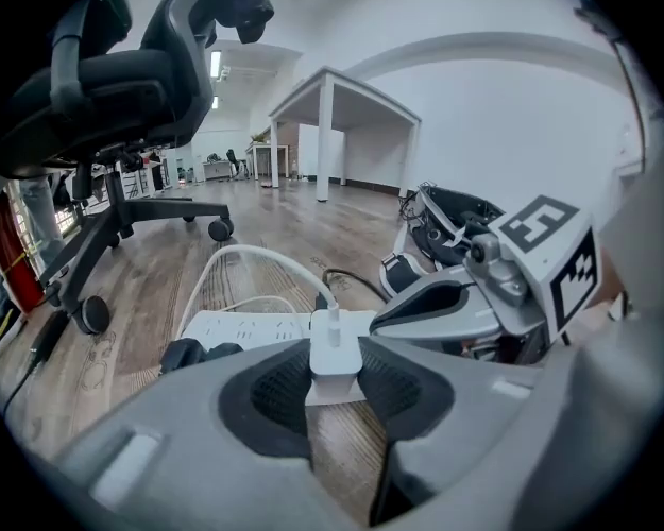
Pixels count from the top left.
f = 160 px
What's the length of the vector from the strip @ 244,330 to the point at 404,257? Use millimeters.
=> 262
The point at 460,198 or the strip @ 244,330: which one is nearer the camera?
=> strip @ 244,330
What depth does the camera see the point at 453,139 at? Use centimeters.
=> 86
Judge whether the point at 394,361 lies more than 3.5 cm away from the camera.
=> Yes
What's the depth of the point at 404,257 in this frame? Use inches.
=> 11
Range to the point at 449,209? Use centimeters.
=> 53
